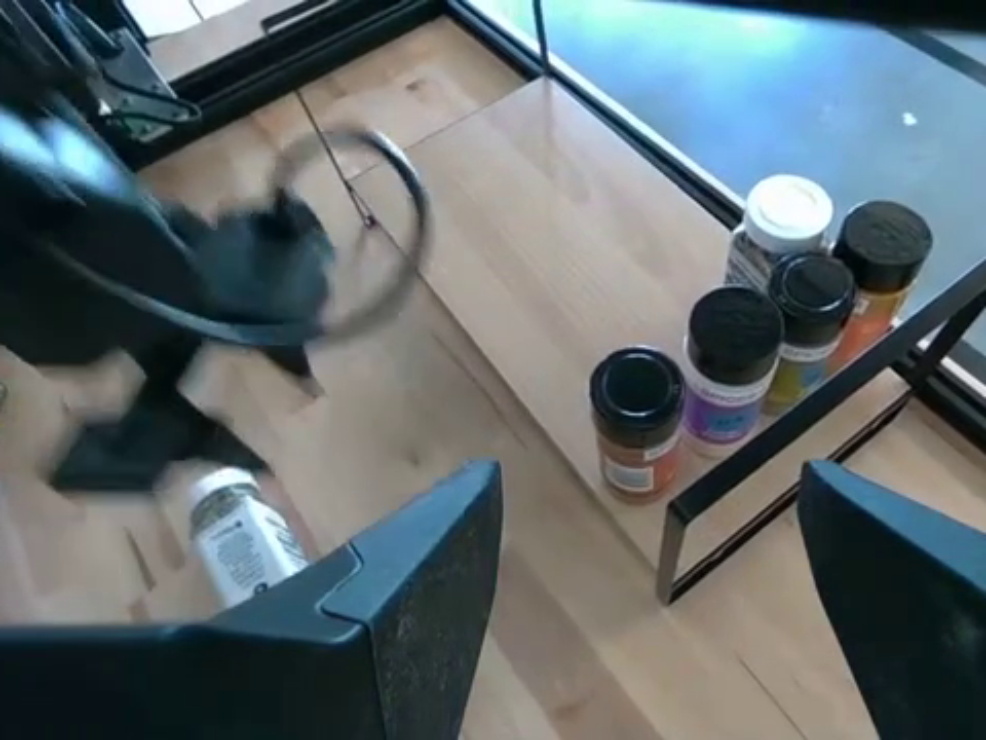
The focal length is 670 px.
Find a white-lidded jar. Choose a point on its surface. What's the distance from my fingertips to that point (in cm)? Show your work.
Where the fingertips would meet: pixel (657, 486), depth: about 10.9 cm
White-lidded jar: pixel (787, 208), depth: about 35.0 cm
Ahead = object depth - fingertip depth = 35.0 - 10.9 = 24.1 cm
Right of the fingertips: about 9.2 cm
Down from the fingertips: about -10.5 cm
Straight-line distance = sqrt(ahead^2 + right^2 + down^2) = sqrt(24.1^2 + 9.2^2 + (-10.5)^2) = 27.9 cm
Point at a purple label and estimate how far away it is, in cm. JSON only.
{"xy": [717, 424], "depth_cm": 35.8}
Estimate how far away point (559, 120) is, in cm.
55.7
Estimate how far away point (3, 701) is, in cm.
3.5
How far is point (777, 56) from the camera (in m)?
1.875
